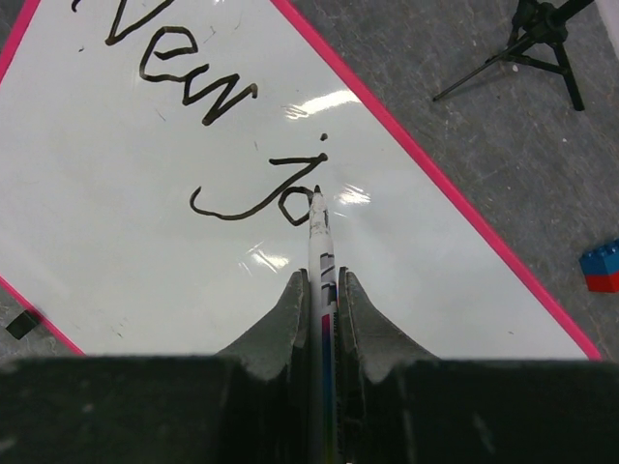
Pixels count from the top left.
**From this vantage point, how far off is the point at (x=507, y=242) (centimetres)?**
42.7 centimetres.

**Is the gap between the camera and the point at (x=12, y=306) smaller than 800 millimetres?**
Yep.

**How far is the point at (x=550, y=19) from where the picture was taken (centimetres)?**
37.5 centimetres.

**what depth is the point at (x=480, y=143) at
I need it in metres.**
0.431 metres.

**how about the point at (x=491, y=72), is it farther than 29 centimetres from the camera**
Yep.

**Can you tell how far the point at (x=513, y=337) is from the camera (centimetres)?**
21.0 centimetres.

